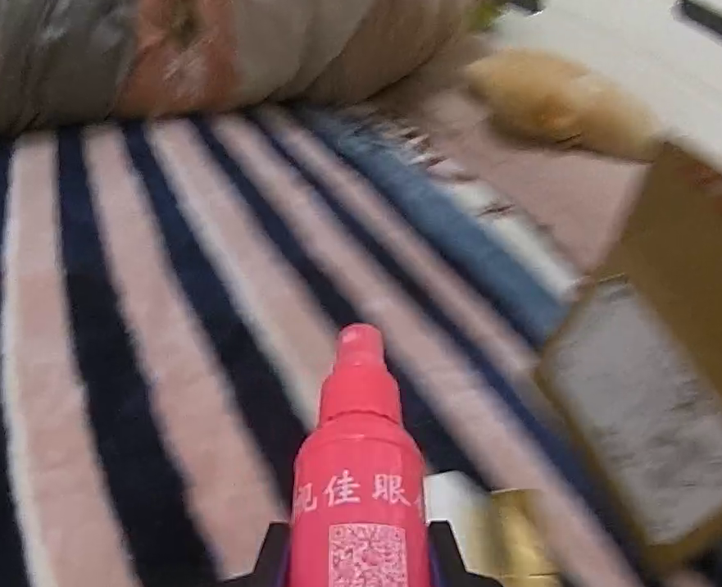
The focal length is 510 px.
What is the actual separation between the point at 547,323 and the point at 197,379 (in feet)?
0.866

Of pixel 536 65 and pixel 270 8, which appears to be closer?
pixel 270 8

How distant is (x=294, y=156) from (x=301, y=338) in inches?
10.58

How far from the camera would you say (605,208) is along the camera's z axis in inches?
17.72

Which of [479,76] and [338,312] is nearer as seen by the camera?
[338,312]

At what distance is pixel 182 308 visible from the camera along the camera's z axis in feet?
0.885

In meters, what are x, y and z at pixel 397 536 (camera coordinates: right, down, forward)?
(0.008, 0.050, 0.095)

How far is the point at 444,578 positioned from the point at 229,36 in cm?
51.5

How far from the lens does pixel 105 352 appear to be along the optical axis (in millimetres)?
228

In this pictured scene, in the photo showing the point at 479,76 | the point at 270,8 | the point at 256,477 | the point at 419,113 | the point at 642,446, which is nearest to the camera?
the point at 256,477

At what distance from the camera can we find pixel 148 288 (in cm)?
27.6

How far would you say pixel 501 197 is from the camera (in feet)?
1.737

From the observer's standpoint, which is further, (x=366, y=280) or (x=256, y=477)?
(x=366, y=280)

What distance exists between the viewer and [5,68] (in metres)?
0.331

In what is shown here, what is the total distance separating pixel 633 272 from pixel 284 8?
416 millimetres

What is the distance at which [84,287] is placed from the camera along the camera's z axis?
262 mm

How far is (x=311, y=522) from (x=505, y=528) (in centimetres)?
13.2

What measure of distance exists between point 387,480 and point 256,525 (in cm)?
10.1

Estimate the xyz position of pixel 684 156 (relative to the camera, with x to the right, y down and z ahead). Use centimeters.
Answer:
(14.4, -7.0, 18.9)

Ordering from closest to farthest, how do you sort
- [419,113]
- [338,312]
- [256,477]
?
1. [256,477]
2. [338,312]
3. [419,113]

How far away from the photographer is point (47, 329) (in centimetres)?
22.9

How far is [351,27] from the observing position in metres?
0.516

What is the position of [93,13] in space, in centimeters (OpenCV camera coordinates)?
(-23.7, -27.4, 36.5)
